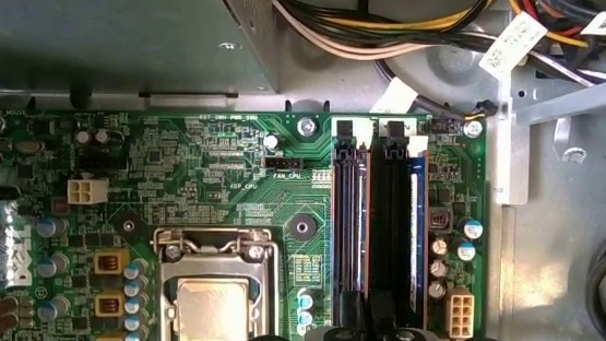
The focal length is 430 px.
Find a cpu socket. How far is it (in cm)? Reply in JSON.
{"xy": [218, 272], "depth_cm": 18.5}
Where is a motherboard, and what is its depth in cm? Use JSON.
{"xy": [155, 239], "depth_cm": 18.2}
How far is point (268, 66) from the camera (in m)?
0.153
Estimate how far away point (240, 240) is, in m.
0.185
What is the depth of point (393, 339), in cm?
12.2
